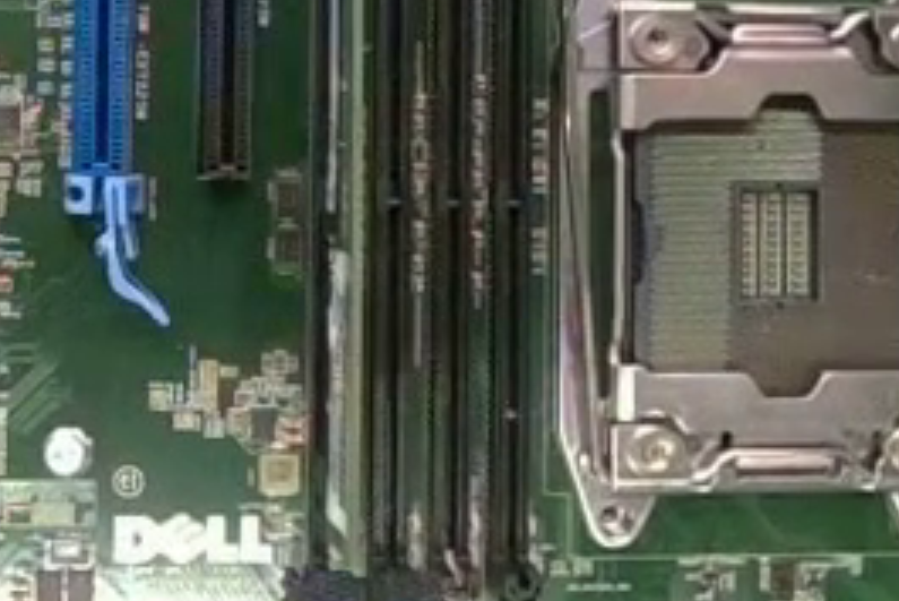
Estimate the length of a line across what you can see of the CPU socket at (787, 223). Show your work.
Actual span ≈ 8.3 cm
Endpoints: (787, 8), (787, 490)
Span in the image = 490 - 8 = 482 px
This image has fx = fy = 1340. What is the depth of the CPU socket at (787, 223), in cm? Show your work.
Depth = focal length × actual span / span in the image = 1340 × 8.3 / 482 = 23.1 cm
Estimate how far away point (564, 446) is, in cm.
23.0
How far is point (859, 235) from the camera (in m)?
0.233
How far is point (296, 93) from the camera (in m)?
0.231
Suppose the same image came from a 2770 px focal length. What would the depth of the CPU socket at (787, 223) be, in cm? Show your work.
Depth = focal length × actual span / span in the image = 2770 × 8.3 / 482 = 47.7 cm
